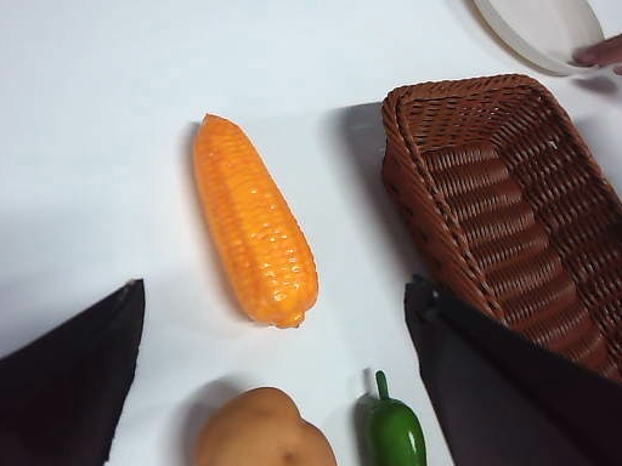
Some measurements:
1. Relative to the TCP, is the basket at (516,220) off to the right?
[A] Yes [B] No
[A]
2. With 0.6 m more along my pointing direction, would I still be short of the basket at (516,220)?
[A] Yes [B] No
[B]
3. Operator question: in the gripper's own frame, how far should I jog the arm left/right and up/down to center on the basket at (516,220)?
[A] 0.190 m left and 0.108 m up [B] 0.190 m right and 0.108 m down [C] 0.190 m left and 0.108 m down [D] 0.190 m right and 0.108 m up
[B]
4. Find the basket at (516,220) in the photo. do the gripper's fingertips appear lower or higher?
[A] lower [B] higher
[A]
